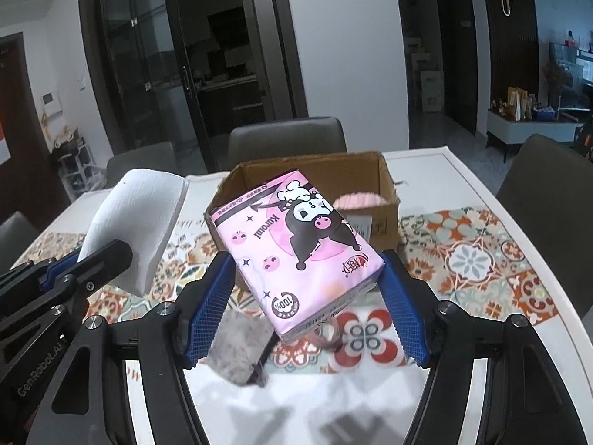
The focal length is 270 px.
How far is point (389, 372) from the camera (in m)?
0.240
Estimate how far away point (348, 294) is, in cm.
9.6
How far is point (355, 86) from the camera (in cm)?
140.7
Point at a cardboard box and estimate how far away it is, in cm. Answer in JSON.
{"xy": [336, 175], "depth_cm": 41.9}
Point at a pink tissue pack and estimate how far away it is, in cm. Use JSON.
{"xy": [304, 264], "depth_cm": 10.0}
